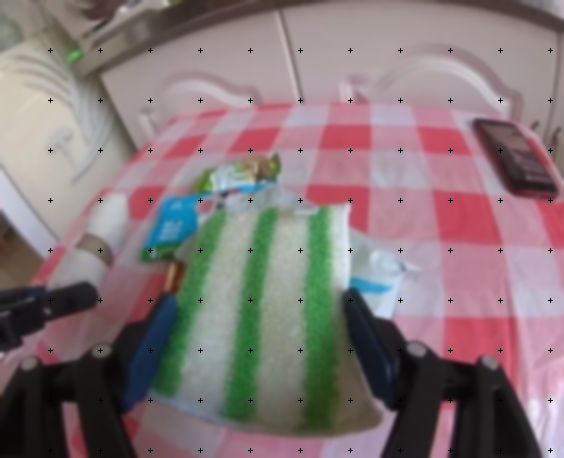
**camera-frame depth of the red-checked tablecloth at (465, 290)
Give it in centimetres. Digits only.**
14.9

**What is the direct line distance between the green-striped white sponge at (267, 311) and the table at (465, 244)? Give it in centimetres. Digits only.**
15.5

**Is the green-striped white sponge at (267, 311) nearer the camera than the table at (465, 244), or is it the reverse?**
green-striped white sponge

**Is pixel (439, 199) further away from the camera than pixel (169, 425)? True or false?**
true

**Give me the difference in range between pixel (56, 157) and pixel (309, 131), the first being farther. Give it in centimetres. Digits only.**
12.7

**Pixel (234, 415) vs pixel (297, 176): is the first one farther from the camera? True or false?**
false

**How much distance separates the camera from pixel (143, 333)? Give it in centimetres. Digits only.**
8.2

